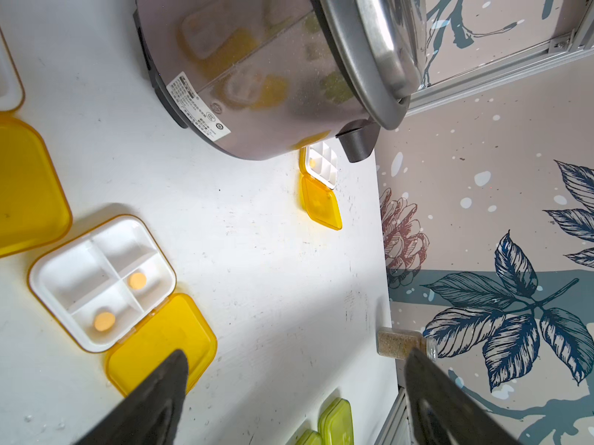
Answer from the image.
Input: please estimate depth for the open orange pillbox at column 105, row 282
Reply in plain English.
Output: The distance between the camera and the open orange pillbox at column 105, row 282 comes out to 17.3cm.
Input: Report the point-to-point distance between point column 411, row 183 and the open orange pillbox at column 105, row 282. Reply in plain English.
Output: Point column 411, row 183 and the open orange pillbox at column 105, row 282 sit about 69.8cm from each other.
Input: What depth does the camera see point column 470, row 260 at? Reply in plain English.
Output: In camera coordinates, point column 470, row 260 has a depth of 59.7cm.
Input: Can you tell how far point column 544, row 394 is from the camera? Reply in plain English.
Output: From the lens, point column 544, row 394 is about 51.9cm away.
